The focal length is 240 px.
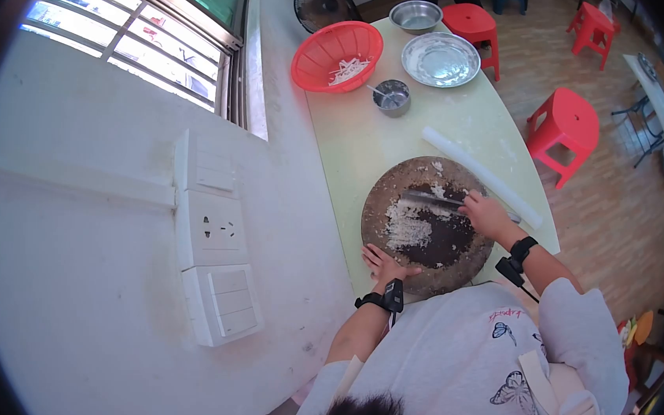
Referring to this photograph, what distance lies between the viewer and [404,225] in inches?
22.13

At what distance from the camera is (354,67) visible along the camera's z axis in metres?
0.72

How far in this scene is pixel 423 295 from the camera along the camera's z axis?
20.39 inches

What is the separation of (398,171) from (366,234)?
0.18 m

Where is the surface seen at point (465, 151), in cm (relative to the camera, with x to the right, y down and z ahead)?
(34.9, -14.9, 55.1)

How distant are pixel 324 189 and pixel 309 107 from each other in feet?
1.04

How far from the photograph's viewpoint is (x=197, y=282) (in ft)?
0.69

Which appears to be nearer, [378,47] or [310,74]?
[378,47]

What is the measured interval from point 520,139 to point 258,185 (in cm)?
64.8

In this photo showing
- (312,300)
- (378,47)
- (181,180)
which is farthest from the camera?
(378,47)

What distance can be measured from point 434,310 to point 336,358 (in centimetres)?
17.1

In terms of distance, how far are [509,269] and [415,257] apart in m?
0.24

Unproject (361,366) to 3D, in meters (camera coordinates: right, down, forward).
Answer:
(0.036, 0.195, 0.248)

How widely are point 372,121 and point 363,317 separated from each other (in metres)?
0.54

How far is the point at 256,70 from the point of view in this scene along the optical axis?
556 millimetres

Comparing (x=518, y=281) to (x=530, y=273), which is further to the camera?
(x=518, y=281)

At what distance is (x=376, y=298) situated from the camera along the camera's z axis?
0.42 meters

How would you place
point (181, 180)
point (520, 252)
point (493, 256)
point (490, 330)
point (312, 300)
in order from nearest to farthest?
point (490, 330), point (181, 180), point (520, 252), point (312, 300), point (493, 256)

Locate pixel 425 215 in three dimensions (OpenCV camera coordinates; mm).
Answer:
(224, 18, 547)

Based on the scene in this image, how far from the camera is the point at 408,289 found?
0.53 metres

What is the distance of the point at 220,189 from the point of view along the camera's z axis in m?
0.28

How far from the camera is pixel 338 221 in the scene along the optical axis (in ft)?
2.24
